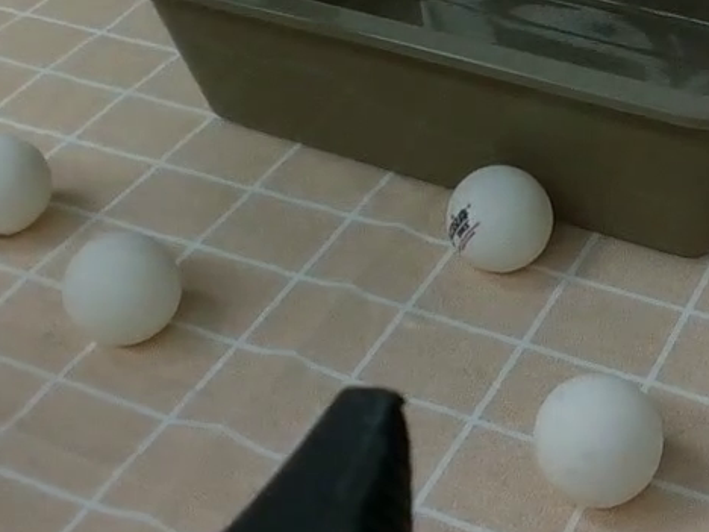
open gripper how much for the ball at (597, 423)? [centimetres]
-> 4 centimetres
